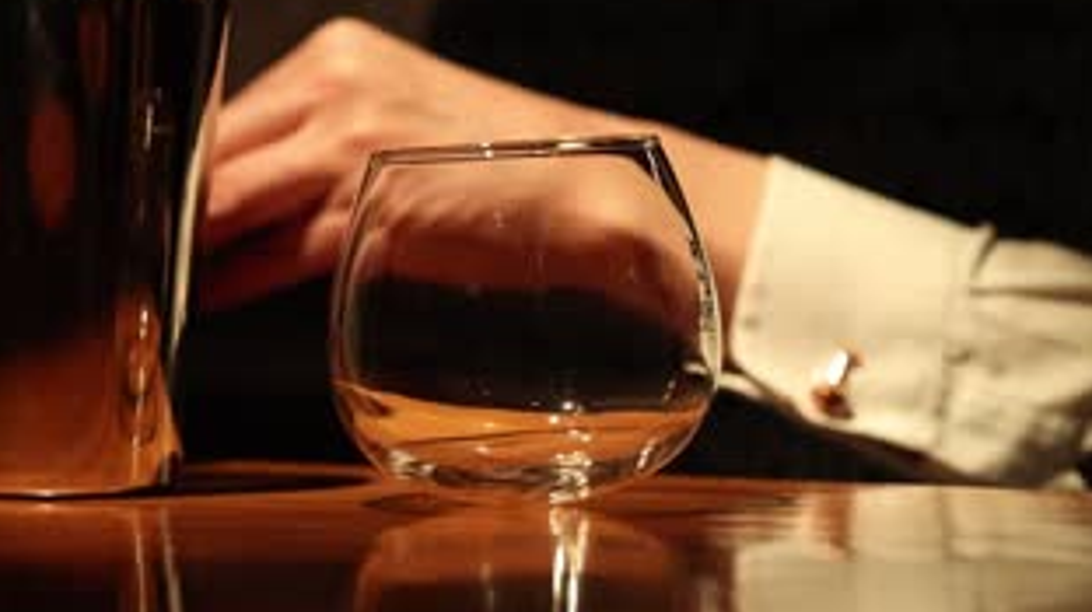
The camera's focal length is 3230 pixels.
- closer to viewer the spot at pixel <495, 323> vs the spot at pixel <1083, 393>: The spot at pixel <495, 323>
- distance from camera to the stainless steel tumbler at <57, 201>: 0.84 metres
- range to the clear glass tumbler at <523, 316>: 0.80 metres
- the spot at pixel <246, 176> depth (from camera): 0.99 metres
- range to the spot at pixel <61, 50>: 0.83 metres
